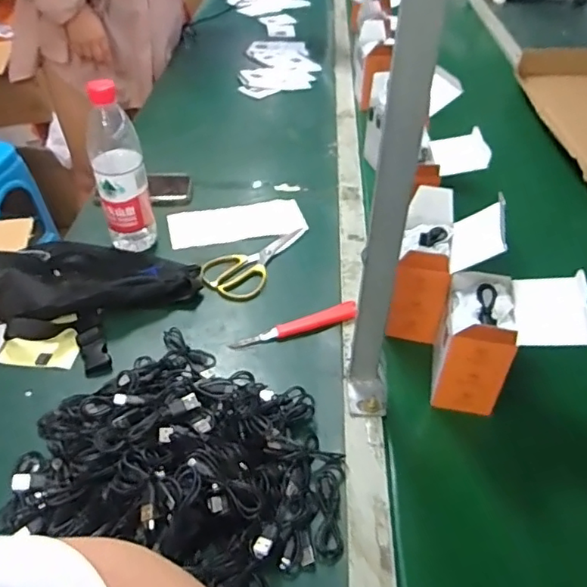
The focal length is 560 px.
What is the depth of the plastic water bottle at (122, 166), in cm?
71.9
